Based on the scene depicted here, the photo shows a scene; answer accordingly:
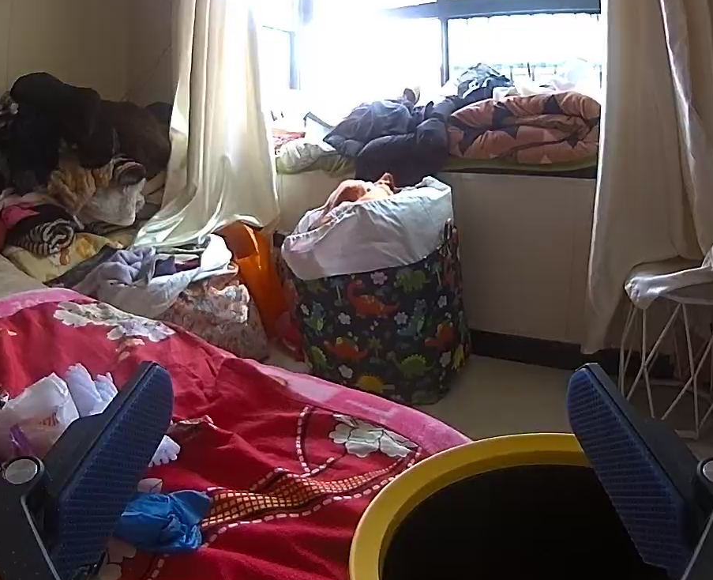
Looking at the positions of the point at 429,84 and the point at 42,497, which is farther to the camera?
the point at 429,84

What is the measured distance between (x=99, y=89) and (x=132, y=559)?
2.758 m

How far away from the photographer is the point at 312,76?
2557mm

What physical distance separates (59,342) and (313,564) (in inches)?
19.11

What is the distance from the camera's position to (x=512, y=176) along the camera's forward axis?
1.441m

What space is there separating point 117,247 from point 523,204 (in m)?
1.469

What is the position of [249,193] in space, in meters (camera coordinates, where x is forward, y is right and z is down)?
(1.882, -0.428, -0.381)

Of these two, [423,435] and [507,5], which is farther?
[507,5]

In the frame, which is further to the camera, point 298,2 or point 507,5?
point 298,2

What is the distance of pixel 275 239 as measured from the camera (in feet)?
6.459

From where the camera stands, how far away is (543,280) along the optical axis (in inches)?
57.88

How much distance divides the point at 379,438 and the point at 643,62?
1.186m

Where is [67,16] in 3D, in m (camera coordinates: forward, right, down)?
(2.020, -1.637, -1.451)

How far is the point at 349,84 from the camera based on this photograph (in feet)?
7.985

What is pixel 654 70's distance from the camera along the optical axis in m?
0.992

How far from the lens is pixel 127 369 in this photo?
0.497 m

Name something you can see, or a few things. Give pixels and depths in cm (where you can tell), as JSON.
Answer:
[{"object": "white bag", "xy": [35, 417], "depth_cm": 29.7}, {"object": "blue scrap", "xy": [161, 516], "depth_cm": 27.4}, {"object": "yellow-rimmed black bin", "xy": [533, 576]}]

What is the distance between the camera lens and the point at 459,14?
2.022 metres
